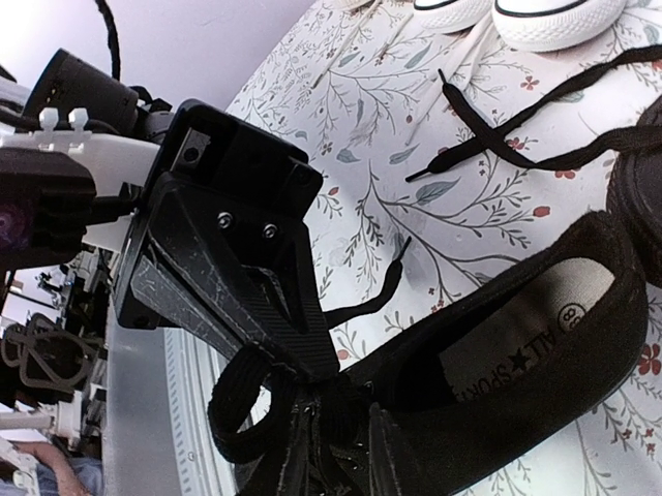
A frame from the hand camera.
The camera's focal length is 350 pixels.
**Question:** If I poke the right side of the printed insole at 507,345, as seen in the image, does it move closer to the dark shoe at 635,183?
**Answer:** no

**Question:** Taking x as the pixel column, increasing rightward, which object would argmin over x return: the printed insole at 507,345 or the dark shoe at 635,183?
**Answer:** the printed insole

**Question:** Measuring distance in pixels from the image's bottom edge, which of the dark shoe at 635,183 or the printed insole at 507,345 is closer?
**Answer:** the printed insole

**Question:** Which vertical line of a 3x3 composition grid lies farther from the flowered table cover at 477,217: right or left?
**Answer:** left

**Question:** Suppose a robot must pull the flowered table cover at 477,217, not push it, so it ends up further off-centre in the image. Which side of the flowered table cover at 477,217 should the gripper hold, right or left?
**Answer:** right

